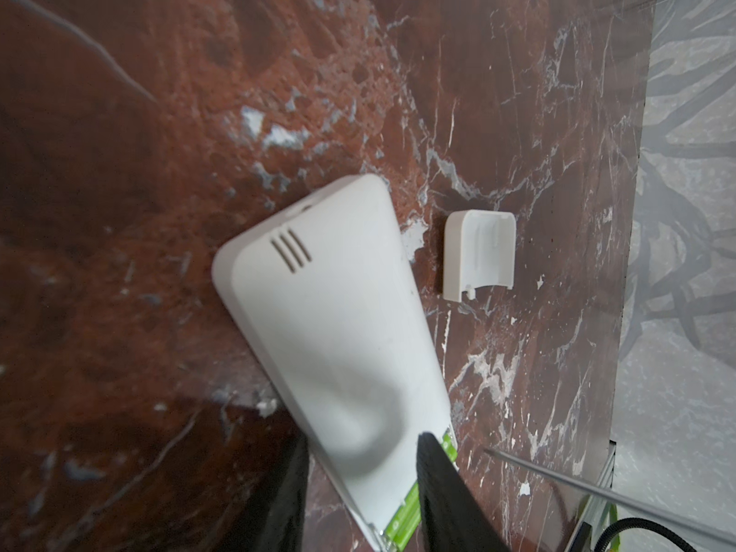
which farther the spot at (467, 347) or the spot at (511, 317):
the spot at (511, 317)
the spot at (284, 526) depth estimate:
2.9 inches
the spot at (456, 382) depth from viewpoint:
6.4 inches
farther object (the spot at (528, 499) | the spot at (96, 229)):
the spot at (528, 499)
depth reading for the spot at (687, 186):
19.7 inches
